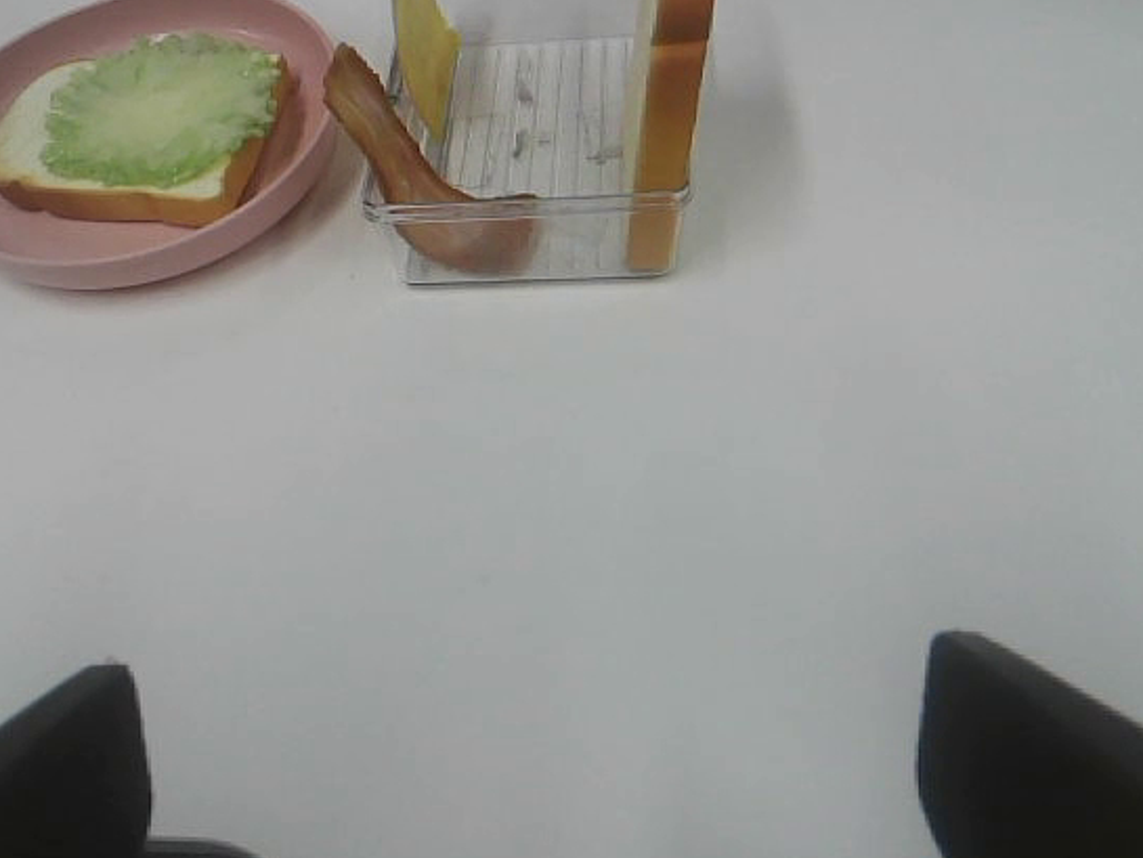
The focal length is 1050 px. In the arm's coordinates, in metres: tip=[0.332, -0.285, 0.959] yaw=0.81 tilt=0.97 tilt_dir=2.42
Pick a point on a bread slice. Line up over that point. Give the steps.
Bread slice: pixel (667, 66)
Where the gripper would land: below the picture
Offset right in the picture ≈ 0.051 m
Offset up in the picture ≈ 0.272 m
Picture right, in the arm's axes = (cos(yaw), sin(yaw)) = (cos(0.81), sin(0.81)) = (0.689, 0.724)
Picture up, in the arm's axes = (-sin(yaw), cos(yaw)) = (-0.724, 0.689)
Move = offset right × picture right + offset up × picture up = 0.051 × (0.689, 0.724) + 0.272 × (-0.724, 0.689) = (-0.162, 0.224) m
Goal = tip + move = (0.332, -0.285) + (-0.162, 0.224) = (0.170, -0.061) m
Length of the move = √((-0.162)² + 0.224²) = 0.276 m
Lined up before moving (within 0.02 m)? 0.276 ≥ 0.02, so no
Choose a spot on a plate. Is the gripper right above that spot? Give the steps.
Plate: pixel (47, 250)
Where the gripper would land: below the picture
Offset right in the picture ≈ -0.221 m
Offset up in the picture ≈ 0.310 m
Picture right, in the arm's axes = (cos(yaw), sin(yaw)) = (cos(0.81), sin(0.81)) = (0.689, 0.724)
Picture up, in the arm's axes = (-sin(yaw), cos(yaw)) = (-0.724, 0.689)
Move = offset right × picture right + offset up × picture up = -0.221 × (0.689, 0.724) + 0.310 × (-0.724, 0.689) = (-0.377, 0.054) m
Goal = tip + move = (0.332, -0.285) + (-0.377, 0.054) = (-0.045, -0.231) m
Length of the move = √((-0.377)² + 0.054²) = 0.381 m
Lined up (within 0.02 m)? 0.381 ≥ 0.02, so no
